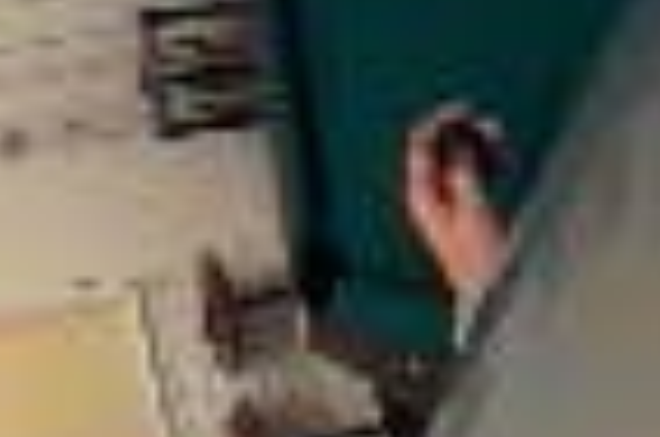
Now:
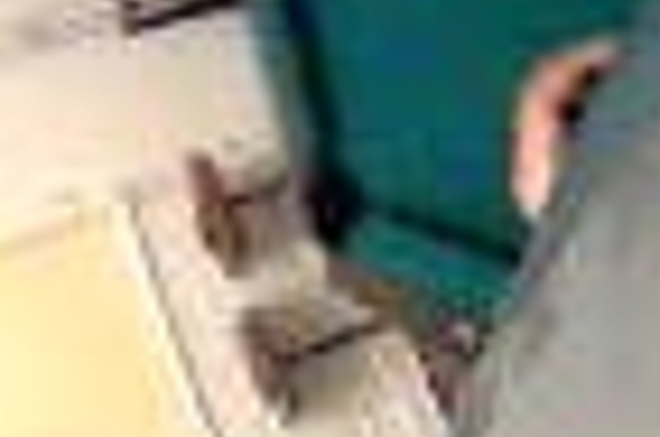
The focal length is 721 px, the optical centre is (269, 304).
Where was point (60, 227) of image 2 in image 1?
[74, 305]
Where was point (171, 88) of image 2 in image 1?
[194, 191]
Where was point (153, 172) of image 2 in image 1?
[167, 265]
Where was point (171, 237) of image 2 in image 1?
[176, 327]
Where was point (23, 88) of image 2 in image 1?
[57, 173]
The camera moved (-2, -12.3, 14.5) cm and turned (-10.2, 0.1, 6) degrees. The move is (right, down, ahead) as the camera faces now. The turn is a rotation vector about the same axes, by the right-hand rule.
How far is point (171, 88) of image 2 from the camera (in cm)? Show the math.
Match in image 1: (194, 191)
Lens distortion: too large to triangulate
Depth ≈ 291.3 cm
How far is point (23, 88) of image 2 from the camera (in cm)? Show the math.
Match in image 1: (57, 173)
Lens distortion: too large to triangulate
Depth ≈ 276.0 cm
